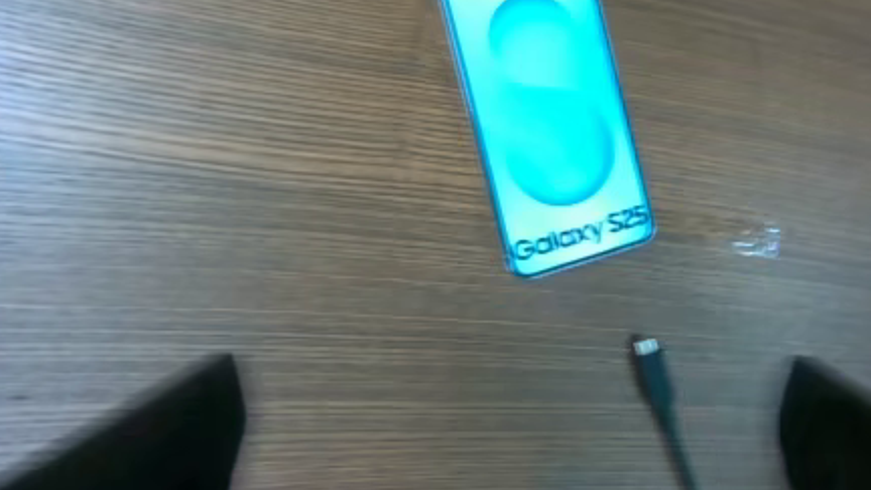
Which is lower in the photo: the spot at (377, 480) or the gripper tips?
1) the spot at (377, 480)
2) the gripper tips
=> 1
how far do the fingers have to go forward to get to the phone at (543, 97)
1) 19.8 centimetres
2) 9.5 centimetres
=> 1
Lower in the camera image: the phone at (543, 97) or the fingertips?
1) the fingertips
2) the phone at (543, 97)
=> 1
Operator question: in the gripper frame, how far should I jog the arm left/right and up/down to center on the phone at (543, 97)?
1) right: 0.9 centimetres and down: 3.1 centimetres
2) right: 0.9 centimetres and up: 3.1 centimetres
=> 1
